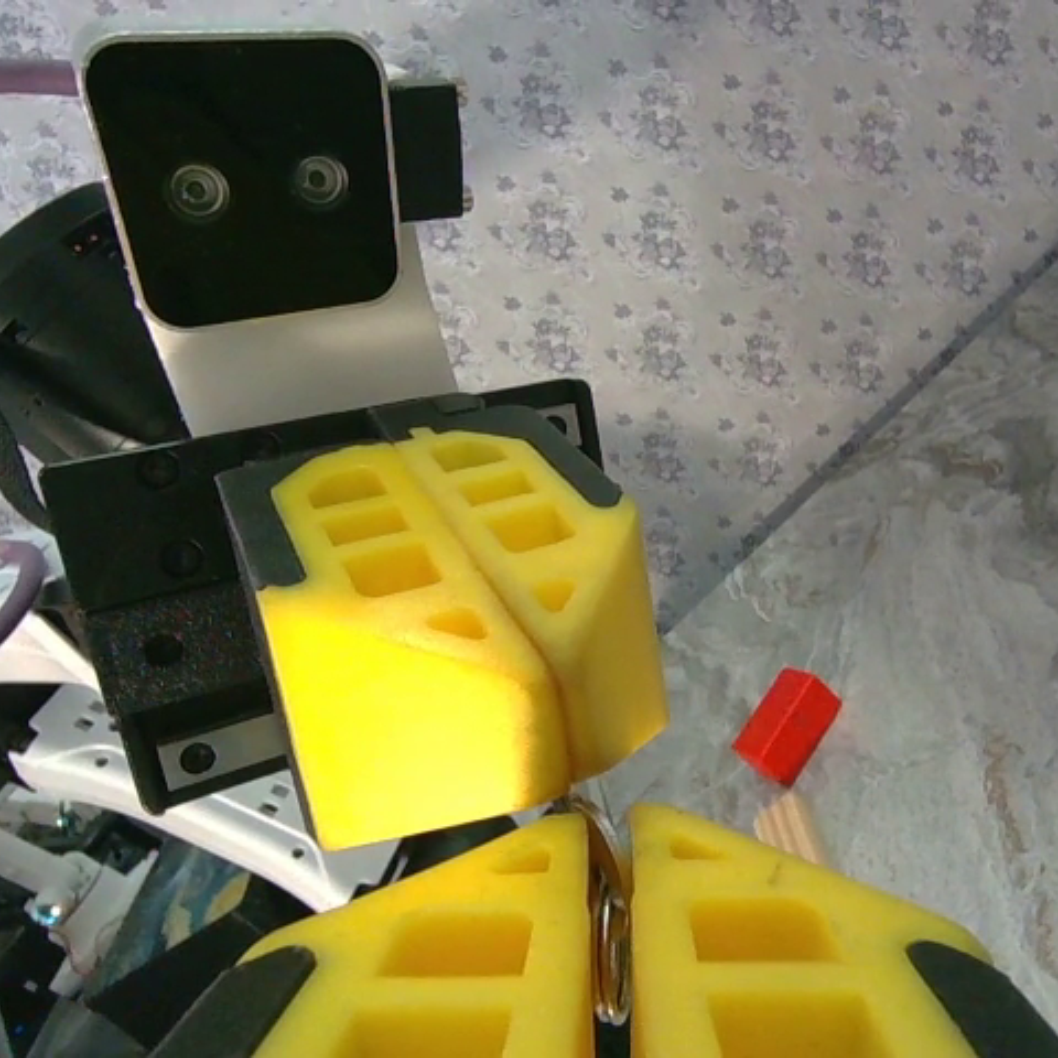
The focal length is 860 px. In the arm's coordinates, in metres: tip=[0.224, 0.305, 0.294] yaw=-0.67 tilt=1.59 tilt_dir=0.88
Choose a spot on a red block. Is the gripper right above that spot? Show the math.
Red block: pixel (787, 724)
Where the gripper would land: (612, 855)
Error right in the image: about -0.074 m (measured in the arm's xy plane; from this camera angle, the point appears right of the landing spot)
Error up in the image: about 0.333 m
Image right, in the arm's axes = (cos(yaw), sin(yaw)) = (cos(-0.67), sin(-0.67)) = (0.784, -0.621)
Image up, in the arm's axes = (-sin(yaw), cos(yaw)) = (0.621, 0.784)
Move = error right * image right + error up * image up = -0.074 * (0.784, -0.621) + 0.333 * (0.621, 0.784) = (0.149, 0.307) m
Target = tip + move = (0.224, 0.305) + (0.149, 0.307) = (0.373, 0.612) m
Length of the move = sqrt(0.149^2 + 0.307^2) = 0.341 m
Lined up (within 0.02 m)? 0.341 >= 0.02, so no
